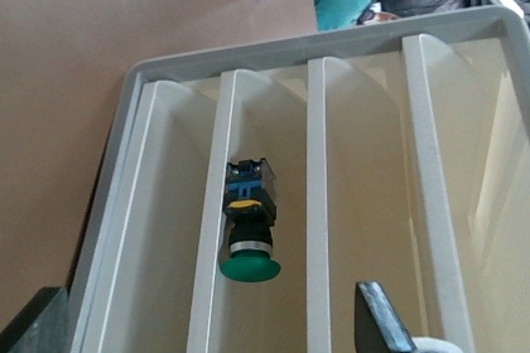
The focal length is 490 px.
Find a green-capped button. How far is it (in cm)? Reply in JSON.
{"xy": [249, 226], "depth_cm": 31.9}
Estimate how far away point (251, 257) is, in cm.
30.4
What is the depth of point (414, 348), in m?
0.112
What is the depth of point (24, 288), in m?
0.268
